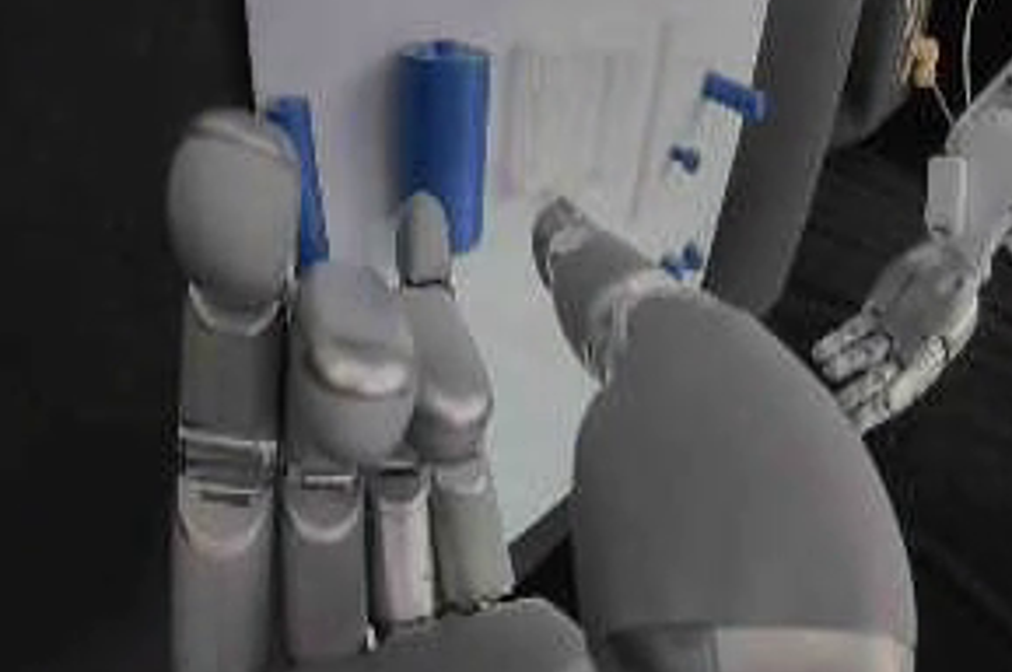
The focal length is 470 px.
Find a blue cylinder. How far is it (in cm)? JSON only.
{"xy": [446, 89], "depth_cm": 15.3}
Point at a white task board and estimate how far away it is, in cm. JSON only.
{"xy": [597, 5], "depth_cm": 21.7}
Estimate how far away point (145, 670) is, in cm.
19.0
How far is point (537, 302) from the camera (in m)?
0.283
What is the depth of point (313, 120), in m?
0.152
